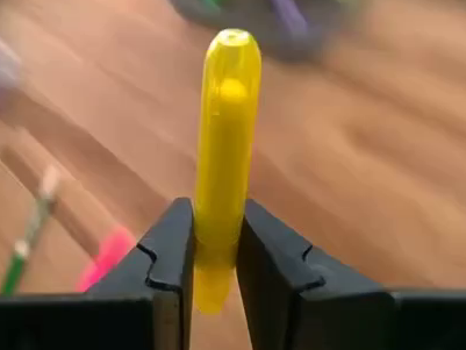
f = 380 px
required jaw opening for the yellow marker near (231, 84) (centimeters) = 1.1
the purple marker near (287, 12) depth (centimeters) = 36.3
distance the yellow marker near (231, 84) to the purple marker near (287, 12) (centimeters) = 32.4
